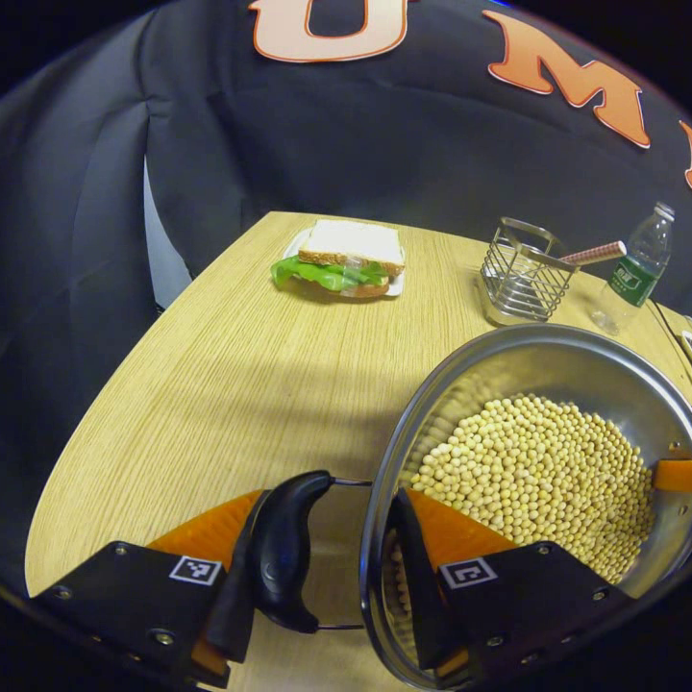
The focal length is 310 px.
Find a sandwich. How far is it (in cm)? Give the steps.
Location: (349, 258)
Endpoints: (298, 252), (404, 265)
Span in pixels = sqrt((404 - 298)**2 + (265 - 252)**2) = 107 px
True span ~ 10.9 cm
Distance = focal length * true span / span in pixels = 310 * 10.9 / 107 = 31.6 cm
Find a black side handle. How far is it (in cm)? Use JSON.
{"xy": [280, 527], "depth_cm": 9.6}
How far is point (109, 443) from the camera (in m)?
0.182
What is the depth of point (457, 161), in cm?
40.0
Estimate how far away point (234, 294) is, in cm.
32.2
